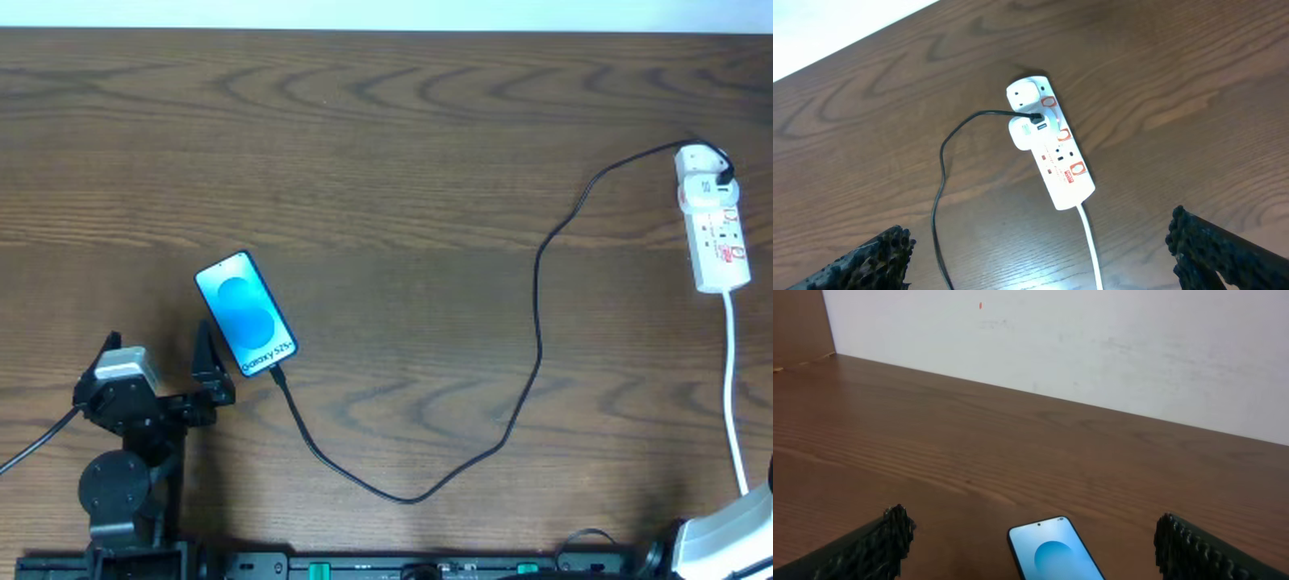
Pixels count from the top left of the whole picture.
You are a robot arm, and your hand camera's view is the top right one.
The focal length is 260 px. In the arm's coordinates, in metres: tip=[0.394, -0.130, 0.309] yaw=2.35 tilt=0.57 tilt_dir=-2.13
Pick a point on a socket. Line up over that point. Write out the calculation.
Socket: at (1056, 157)
Spot straight below the gripper: (1059, 191)
Gap right in the picture ≈ -0.002 m
Gap up in the picture ≈ 0.050 m
Picture right, in the arm's axes = (cos(yaw), sin(yaw)) = (cos(2.35), sin(2.35)) = (-0.703, 0.711)
Picture up, in the arm's axes = (-sin(yaw), cos(yaw)) = (-0.711, -0.703)
Move = gap right · picture right + gap up · picture up = -0.002 · (-0.703, 0.711) + 0.050 · (-0.711, -0.703) = (-0.034, -0.037) m
Goal = tip + move = (0.394, -0.130) + (-0.034, -0.037) = (0.360, -0.167) m
Length of the move = √((-0.034)² + (-0.037)²) = 0.050 m
Lined up before moving (within 0.02 m)? 0.050 ≥ 0.02, so no
